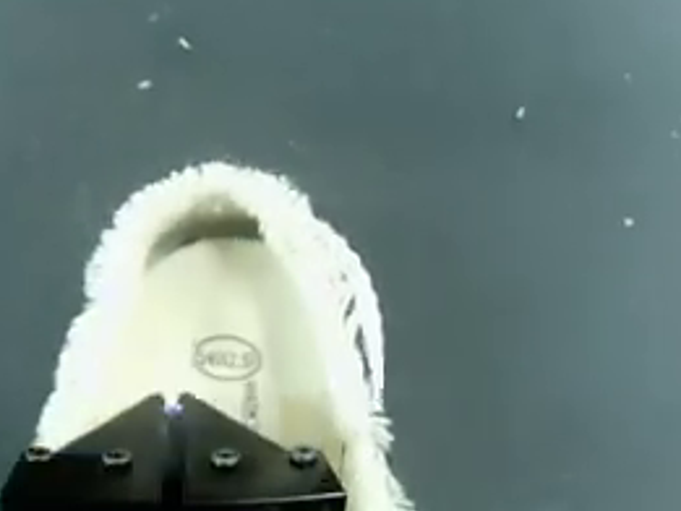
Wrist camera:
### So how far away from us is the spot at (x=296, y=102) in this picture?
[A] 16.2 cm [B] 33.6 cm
[A]

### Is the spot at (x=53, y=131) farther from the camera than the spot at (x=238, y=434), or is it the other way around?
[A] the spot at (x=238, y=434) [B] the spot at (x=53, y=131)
[B]

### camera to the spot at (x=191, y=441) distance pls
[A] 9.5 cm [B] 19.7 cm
[A]

